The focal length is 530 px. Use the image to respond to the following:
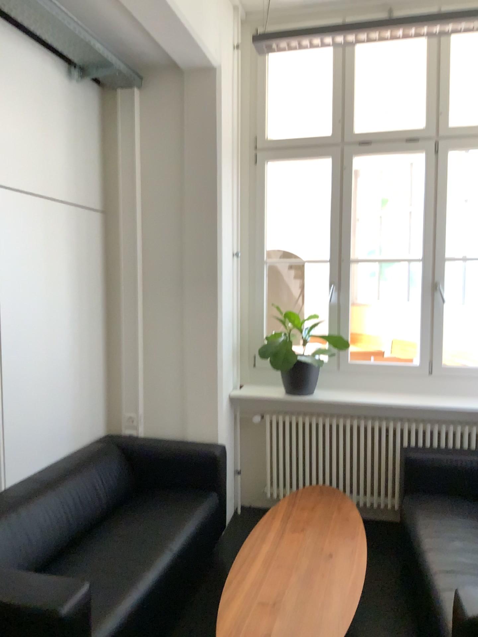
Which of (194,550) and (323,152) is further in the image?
(323,152)

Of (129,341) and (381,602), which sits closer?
(381,602)

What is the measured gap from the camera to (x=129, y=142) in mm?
3484

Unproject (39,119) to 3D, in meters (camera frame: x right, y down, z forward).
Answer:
(-1.07, -1.04, 2.88)

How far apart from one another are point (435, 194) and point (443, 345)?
1034mm

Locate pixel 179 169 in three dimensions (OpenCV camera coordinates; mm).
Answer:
(-385, -933, 3492)

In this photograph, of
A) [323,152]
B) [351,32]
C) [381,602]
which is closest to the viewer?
[351,32]

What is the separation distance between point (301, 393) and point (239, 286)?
914mm

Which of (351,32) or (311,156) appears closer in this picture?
(351,32)

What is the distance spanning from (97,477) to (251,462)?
1380mm

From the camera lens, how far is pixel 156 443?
132 inches

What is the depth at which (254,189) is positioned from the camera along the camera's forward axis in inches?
155

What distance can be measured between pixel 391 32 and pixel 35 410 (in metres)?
2.55

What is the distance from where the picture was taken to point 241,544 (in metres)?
2.62

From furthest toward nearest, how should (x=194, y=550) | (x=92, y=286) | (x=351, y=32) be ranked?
(x=92, y=286) → (x=194, y=550) → (x=351, y=32)

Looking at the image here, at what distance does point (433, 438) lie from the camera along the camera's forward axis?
3.46 metres

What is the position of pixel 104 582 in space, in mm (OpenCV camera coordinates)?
(-572, 1161, 2283)

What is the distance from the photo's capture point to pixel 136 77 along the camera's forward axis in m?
3.35

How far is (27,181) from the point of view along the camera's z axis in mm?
2777

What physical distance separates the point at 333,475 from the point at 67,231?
2380 millimetres

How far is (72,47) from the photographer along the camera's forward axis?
2.86 m

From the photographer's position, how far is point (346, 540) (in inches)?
104

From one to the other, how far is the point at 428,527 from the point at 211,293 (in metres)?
1.82
